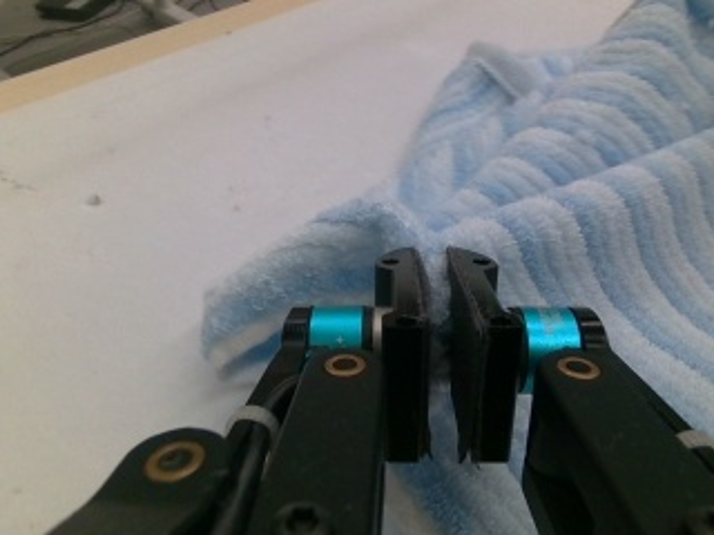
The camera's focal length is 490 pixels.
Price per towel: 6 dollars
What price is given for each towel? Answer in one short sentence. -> Each towel is priced at 6 dollars.
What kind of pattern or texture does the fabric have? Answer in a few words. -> Fluffy, ribbed stripes
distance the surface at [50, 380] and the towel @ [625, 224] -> roughly 7.4 in
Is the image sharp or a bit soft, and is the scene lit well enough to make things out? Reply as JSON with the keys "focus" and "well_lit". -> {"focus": "a bit soft", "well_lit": true}
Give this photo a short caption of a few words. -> Robot gripper at a blue towel
